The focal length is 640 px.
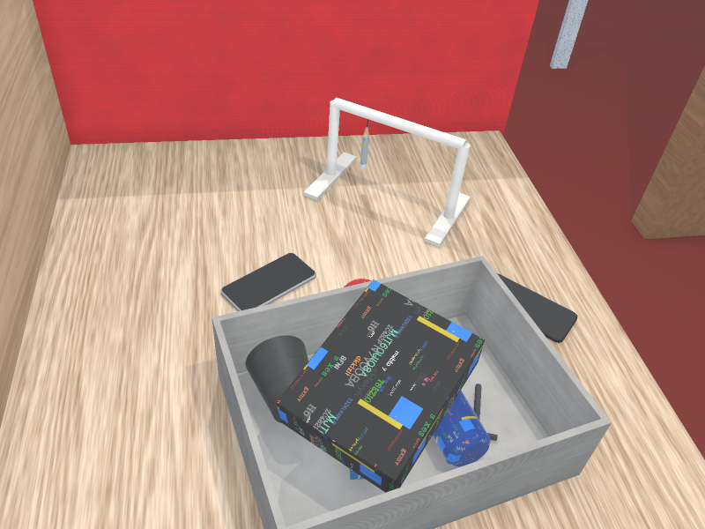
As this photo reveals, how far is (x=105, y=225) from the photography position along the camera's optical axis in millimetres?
1116

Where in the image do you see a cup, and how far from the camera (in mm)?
(276, 368), 822 mm

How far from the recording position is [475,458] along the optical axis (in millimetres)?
815

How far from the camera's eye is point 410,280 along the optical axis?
0.91 metres

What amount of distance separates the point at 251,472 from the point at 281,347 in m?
0.16

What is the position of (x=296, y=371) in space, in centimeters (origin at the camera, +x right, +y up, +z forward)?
(-7.1, -13.7, 82.2)

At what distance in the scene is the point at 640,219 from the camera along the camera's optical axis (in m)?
2.35

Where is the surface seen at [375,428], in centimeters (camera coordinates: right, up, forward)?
(2.6, -18.2, 71.4)

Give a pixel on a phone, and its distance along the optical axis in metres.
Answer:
(268, 283), 1.031 metres

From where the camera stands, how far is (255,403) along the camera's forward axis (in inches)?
34.30

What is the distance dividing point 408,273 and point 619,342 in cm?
36.6

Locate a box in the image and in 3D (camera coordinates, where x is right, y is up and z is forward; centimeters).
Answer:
(381, 384), at (3.3, -13.9, 74.5)

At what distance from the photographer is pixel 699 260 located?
227.6 cm

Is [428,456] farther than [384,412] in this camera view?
Yes

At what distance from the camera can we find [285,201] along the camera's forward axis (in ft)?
3.94

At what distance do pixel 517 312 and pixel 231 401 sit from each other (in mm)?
396

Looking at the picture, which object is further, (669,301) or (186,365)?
(669,301)

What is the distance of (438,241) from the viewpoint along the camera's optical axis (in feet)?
3.71

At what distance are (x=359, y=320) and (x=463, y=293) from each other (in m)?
0.24

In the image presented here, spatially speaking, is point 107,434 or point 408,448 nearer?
point 408,448
